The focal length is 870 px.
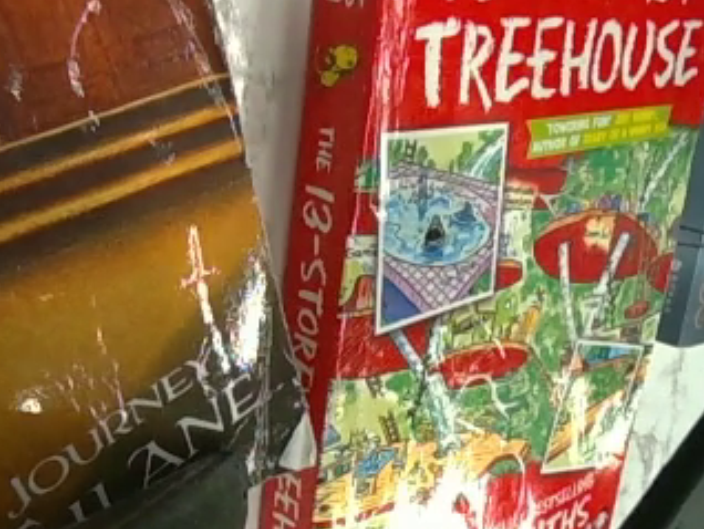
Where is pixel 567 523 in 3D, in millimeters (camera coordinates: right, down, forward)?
(63, 76, 242)

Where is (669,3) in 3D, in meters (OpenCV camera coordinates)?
(0.079, -0.065, 0.213)

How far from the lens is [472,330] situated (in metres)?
0.191

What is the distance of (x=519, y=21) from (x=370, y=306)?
6.5cm

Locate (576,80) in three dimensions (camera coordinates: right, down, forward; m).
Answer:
(0.051, -0.041, 0.195)

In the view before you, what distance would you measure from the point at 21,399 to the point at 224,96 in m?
0.045

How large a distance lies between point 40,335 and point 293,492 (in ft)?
0.247

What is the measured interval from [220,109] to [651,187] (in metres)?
0.150

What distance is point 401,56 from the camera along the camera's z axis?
15.6 centimetres

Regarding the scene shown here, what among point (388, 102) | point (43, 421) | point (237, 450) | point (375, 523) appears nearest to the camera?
point (43, 421)

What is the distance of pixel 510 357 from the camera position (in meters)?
0.204

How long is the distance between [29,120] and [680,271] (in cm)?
23.4

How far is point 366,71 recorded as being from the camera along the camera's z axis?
0.154 m

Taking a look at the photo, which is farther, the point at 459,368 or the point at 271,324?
the point at 459,368

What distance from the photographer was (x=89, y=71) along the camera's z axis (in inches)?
4.15

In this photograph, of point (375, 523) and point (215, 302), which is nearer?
point (215, 302)

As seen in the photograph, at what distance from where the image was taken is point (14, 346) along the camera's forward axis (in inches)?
4.32

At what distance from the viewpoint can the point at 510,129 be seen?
0.184 metres

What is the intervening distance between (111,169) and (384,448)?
0.090m

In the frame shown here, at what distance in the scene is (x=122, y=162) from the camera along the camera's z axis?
0.111 metres

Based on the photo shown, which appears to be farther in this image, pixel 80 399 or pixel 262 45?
pixel 262 45

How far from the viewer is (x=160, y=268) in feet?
0.386

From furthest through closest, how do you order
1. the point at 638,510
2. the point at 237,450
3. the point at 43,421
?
the point at 638,510
the point at 237,450
the point at 43,421
